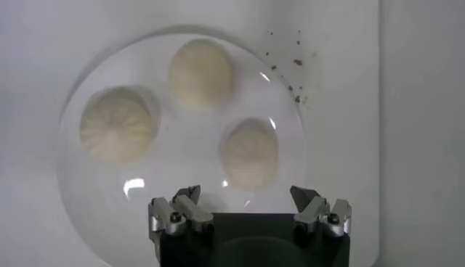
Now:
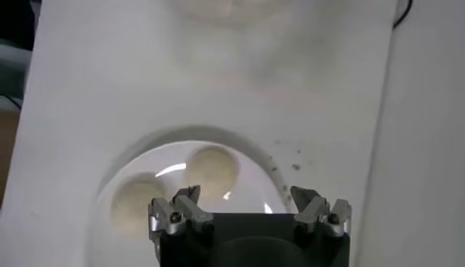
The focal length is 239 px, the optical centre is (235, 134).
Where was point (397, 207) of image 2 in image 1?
[423, 84]
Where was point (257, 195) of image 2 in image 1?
[259, 99]
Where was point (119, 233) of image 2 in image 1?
[98, 171]
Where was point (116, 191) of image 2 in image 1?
[81, 112]
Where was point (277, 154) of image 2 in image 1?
[273, 51]
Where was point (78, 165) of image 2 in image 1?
[26, 93]
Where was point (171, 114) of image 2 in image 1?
[134, 14]
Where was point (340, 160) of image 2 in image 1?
[347, 50]
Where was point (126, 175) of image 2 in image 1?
[89, 91]
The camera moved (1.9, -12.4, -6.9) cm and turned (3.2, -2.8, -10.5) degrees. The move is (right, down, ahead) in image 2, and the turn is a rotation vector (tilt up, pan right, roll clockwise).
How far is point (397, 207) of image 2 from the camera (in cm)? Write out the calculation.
In image 1: (423, 84)
Lens distortion: small
Corrected for the turn = (423, 84) rotated by (-3.2, 2.8, 10.5) degrees = (446, 133)
Parallax in y = 133 - 207 = -74 px
Pixels from centre = 133 - 134 = -1 px
Depth = (focal length · move down - pixels from centre · move ahead) / parallax = (239 · (-12.4) - (-1) · (-6.9)) / (-74) = (-2963.6 - 6.9) / (-74) = -2970.5 / (-74) = 40.1 cm
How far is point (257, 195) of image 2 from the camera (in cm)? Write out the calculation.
In image 1: (259, 99)
Lens distortion: small
Corrected for the turn = (259, 99) rotated by (-3.2, 2.8, 10.5) degrees = (275, 118)
Parallax in y = 118 - 195 = -77 px
Pixels from centre = 118 - 134 = -16 px
Depth = (focal length · move down - pixels from centre · move ahead) / parallax = (239 · (-12.4) - (-16) · (-6.9)) / (-77) = (-2963.6 - 110.4) / (-77) = -3074 / (-77) = 39.9 cm
